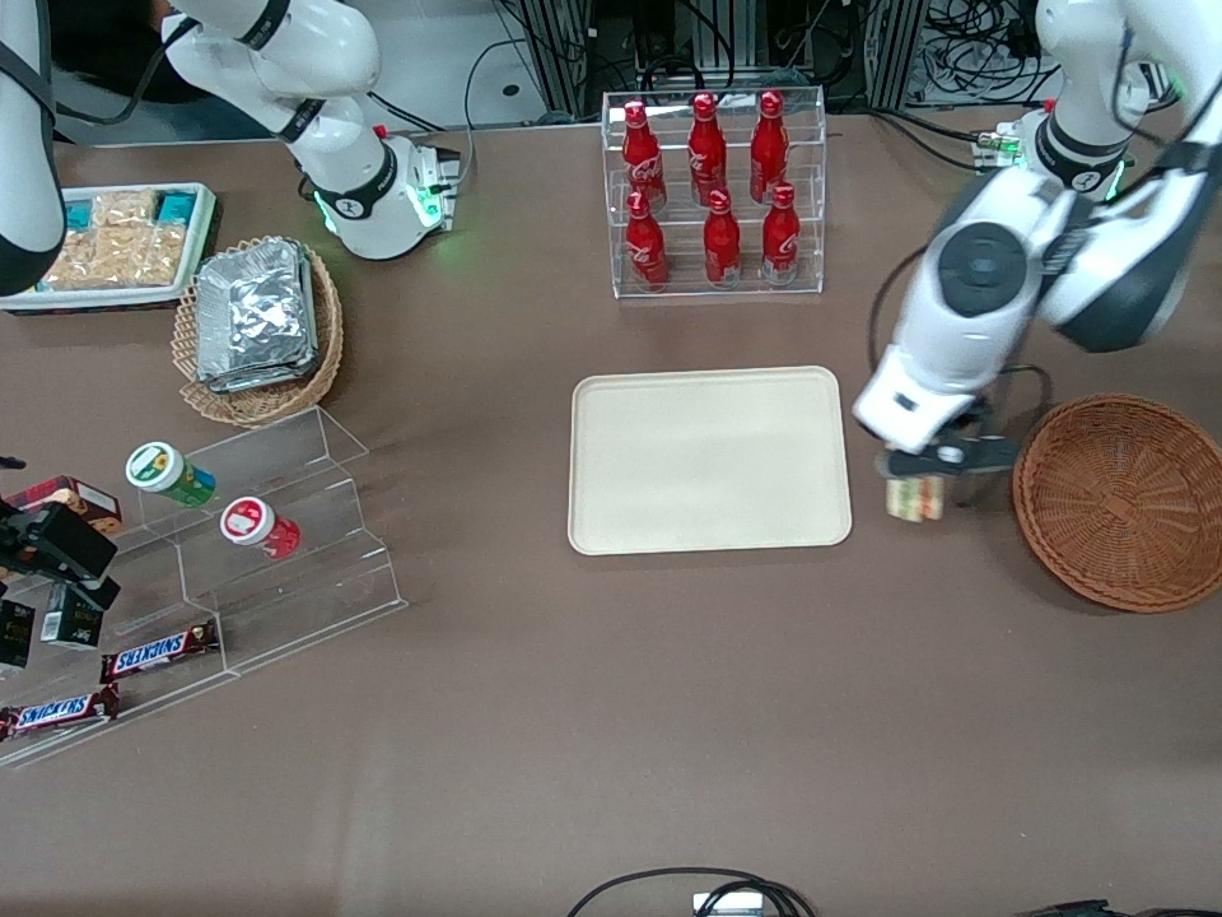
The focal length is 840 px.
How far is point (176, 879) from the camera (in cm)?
97.5
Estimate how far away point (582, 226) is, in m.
1.310
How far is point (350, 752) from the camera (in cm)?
102.0
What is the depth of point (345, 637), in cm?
107.8
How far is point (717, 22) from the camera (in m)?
2.010
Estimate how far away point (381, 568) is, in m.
1.112
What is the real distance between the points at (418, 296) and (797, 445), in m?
0.624
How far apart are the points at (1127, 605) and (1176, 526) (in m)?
0.140
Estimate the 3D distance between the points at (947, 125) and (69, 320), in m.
1.390
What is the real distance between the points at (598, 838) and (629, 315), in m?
0.710
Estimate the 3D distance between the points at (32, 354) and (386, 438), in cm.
58.5
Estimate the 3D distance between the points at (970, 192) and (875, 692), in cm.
62.1
